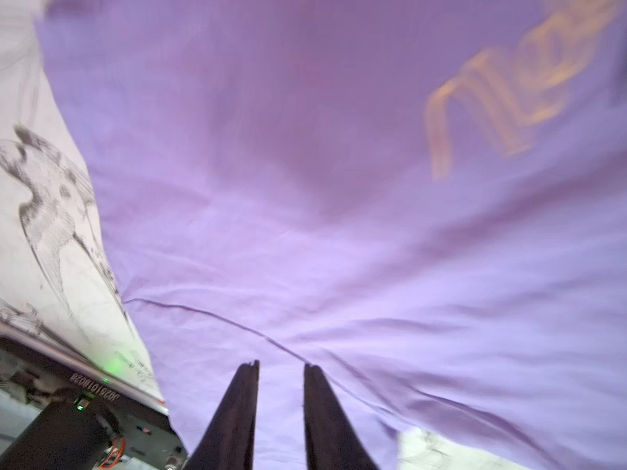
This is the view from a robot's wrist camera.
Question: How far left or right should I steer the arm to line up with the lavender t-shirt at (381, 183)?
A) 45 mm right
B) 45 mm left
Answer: A

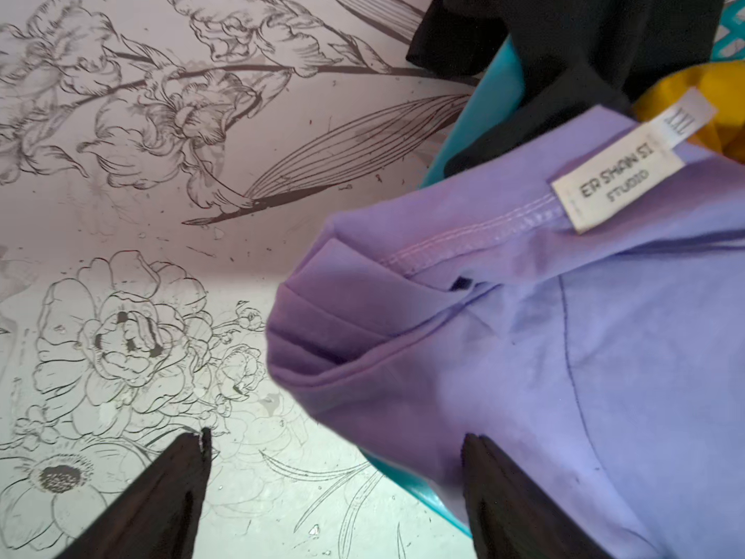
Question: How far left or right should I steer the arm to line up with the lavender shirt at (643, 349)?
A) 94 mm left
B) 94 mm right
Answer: B

